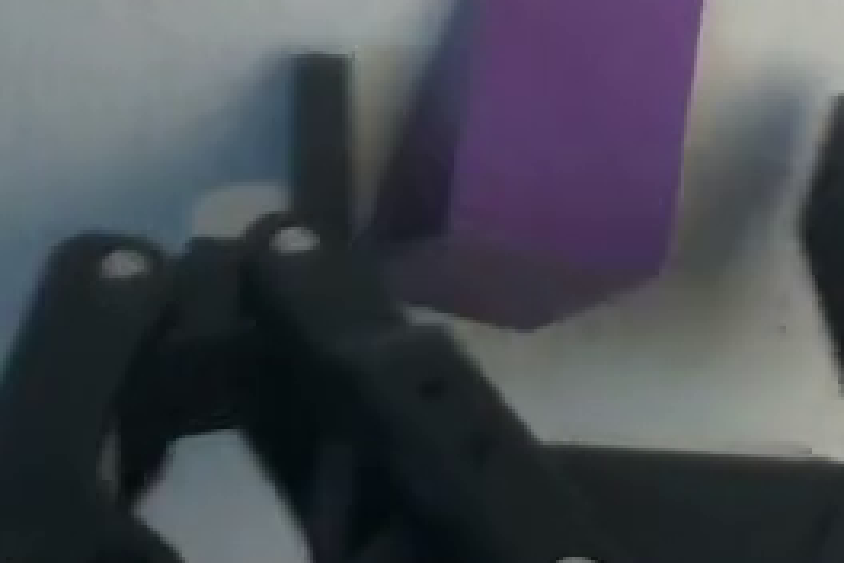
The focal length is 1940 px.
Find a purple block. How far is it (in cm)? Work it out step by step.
Pixel: (532, 180)
Edge pixels: (422, 88), (678, 158)
Size in pixels = √((678 − 422)² + (158 − 88)²) = 265 px
Actual size ≈ 3.3 cm
Depth = focal length × actual size / size in pixels = 1940 × 3.3 / 265 = 24.2 cm
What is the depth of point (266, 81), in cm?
24.4
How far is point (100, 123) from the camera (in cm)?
24.6
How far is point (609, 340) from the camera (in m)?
0.28
